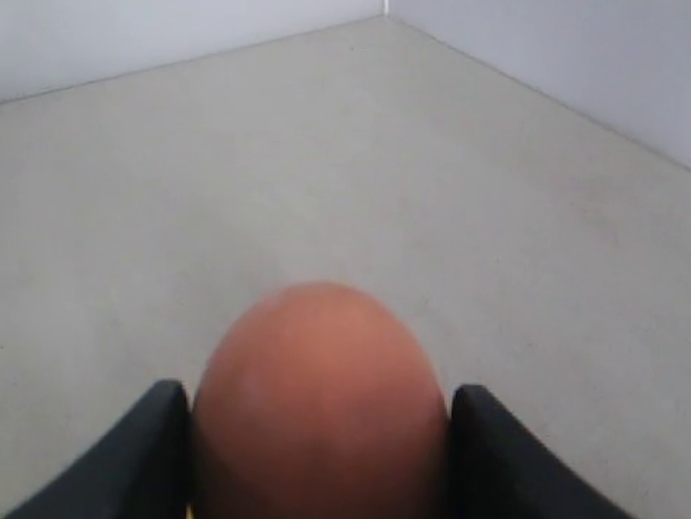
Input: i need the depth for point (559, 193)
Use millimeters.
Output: It's about 473mm away.
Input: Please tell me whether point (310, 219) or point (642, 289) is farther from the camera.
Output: Farther: point (310, 219)
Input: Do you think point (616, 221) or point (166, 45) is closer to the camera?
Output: The nearer one is point (616, 221).
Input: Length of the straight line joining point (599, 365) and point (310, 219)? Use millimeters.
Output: approx 199mm
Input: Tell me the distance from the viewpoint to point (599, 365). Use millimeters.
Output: I'd estimate 349mm.
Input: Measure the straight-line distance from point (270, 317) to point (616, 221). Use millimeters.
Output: About 382mm apart.
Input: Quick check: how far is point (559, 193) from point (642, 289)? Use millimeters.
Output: My estimate is 101mm.
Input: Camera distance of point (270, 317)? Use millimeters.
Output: Its depth is about 109mm.
